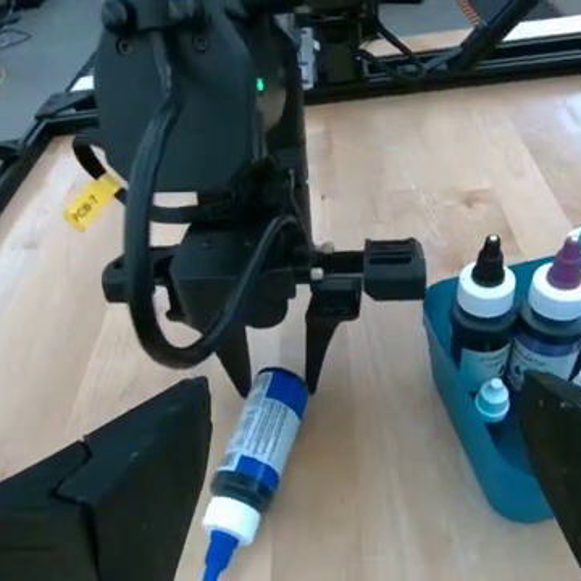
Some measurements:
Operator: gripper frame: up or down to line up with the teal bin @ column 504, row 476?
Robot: Down
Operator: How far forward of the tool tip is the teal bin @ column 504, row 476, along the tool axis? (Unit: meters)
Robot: About 0.10 meters
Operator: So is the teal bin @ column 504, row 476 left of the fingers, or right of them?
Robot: Right
